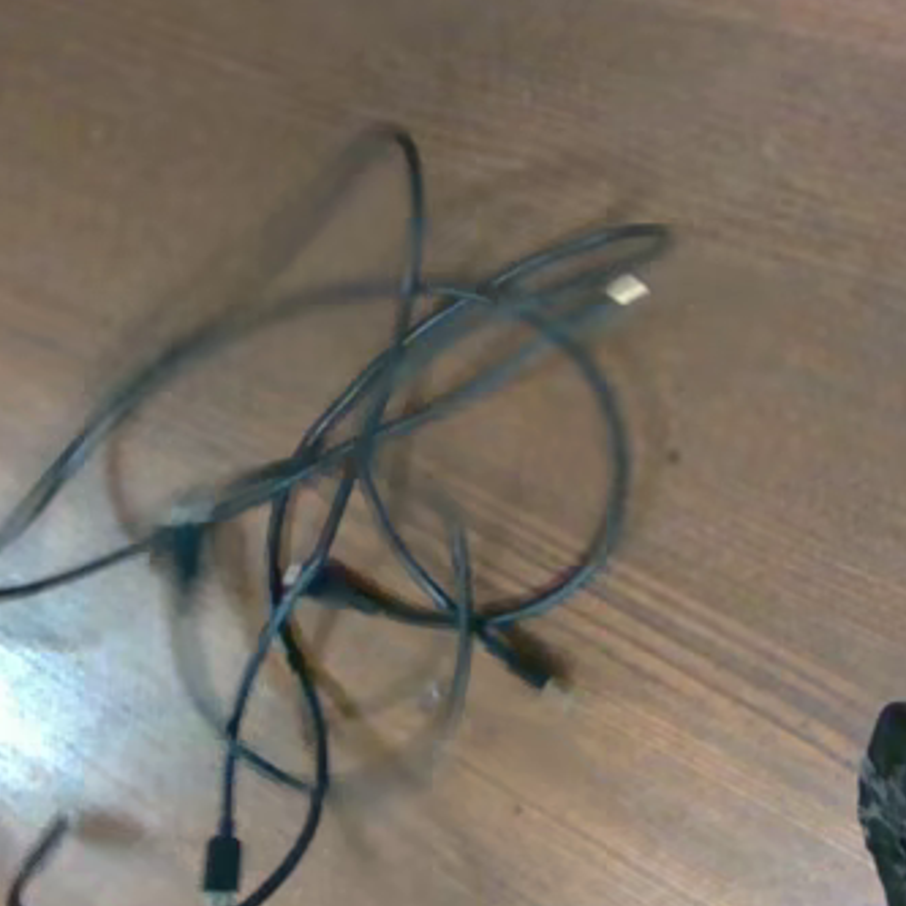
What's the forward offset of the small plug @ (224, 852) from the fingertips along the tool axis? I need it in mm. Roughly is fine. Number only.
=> 210
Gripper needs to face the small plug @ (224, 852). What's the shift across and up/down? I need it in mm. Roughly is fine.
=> left: 92, then down: 260
